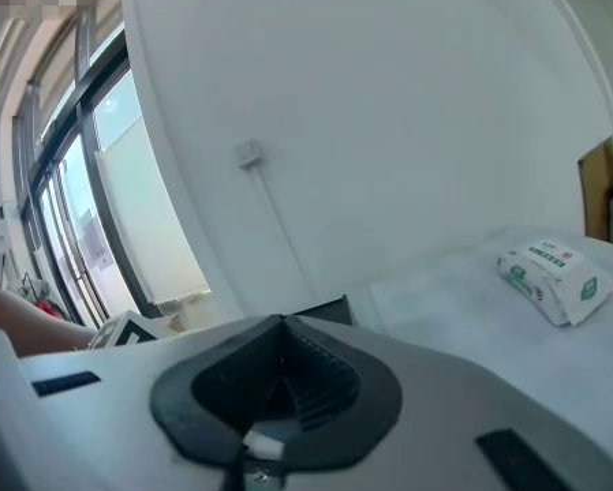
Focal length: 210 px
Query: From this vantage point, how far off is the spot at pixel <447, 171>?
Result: 59.1 cm or so.
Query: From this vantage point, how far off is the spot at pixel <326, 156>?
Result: 62.0 cm or so.
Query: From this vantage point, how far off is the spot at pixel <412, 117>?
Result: 55.7 cm or so.
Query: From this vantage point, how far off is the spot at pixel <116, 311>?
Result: 140.6 cm or so.
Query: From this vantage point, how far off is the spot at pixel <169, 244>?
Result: 113.9 cm or so.
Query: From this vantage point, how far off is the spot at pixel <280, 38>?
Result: 51.1 cm or so.
